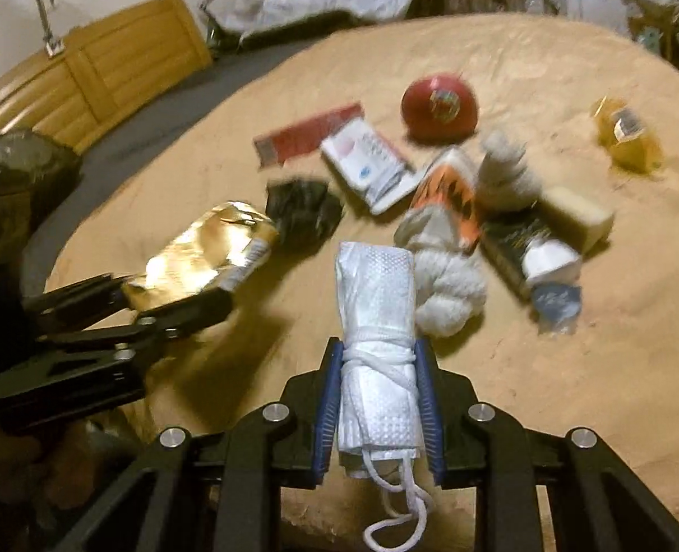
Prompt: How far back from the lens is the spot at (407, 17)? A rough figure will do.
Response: 1540 millimetres

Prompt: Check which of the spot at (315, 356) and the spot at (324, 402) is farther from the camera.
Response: The spot at (315, 356)

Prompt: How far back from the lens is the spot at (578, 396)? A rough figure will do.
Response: 135 millimetres

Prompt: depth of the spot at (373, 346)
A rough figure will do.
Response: 108 millimetres

